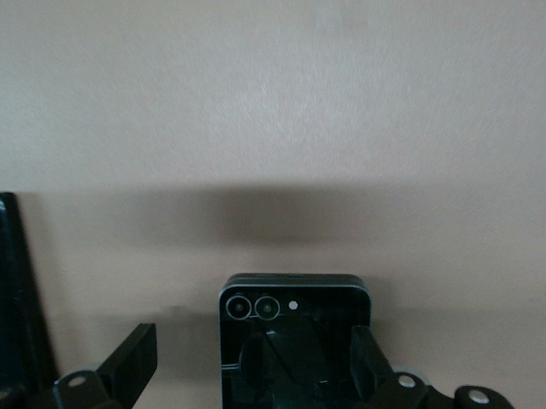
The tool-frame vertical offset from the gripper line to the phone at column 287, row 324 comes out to 1 centimeter up.
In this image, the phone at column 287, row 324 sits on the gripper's right.
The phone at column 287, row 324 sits 15 centimeters from the camera.
